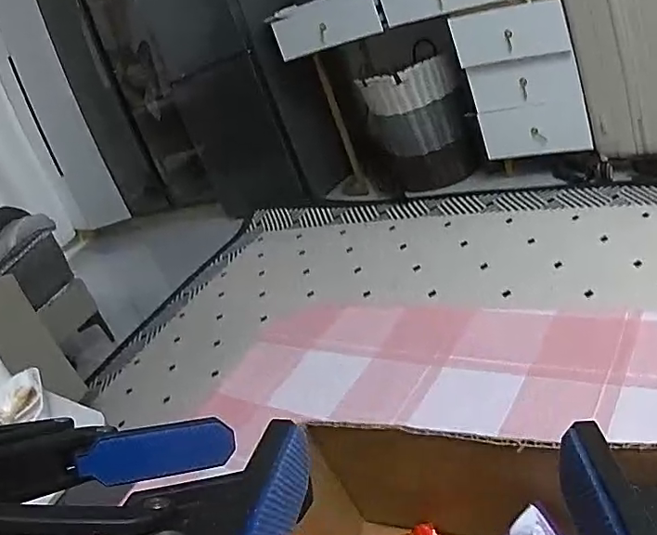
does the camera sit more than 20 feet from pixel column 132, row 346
no

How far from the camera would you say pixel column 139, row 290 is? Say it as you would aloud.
nine feet

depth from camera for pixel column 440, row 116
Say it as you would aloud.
seven feet

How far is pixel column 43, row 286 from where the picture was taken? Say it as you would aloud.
six feet

